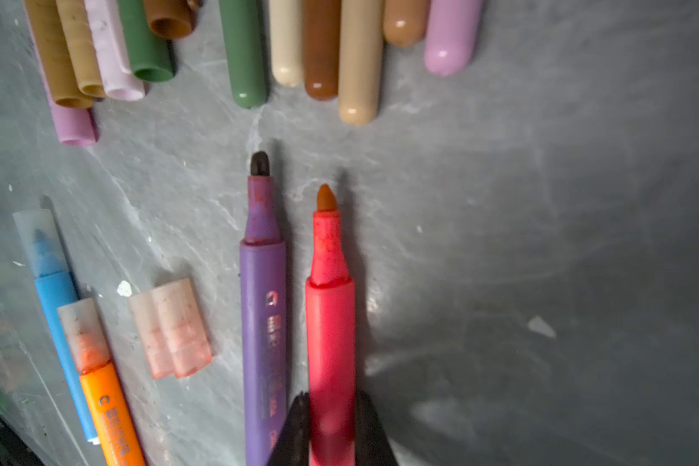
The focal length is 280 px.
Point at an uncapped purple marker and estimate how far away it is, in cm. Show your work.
Position in the image: (263, 308)
Opposite edges: (242, 321), (287, 321)
Apparent size = 287 − 242 = 45 px
Actual size ≈ 1.5 cm
Depth = focal length × actual size / apparent size = 280 × 1.5 / 45 = 9.3 cm
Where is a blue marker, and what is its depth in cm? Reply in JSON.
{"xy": [56, 303], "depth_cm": 16.0}
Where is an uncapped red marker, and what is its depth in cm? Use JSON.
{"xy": [329, 316], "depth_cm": 8.1}
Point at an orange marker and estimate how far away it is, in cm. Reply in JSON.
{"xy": [115, 422], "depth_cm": 16.2}
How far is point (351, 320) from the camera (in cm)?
8.4
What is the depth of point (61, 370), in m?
0.205
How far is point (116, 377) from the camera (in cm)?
16.7
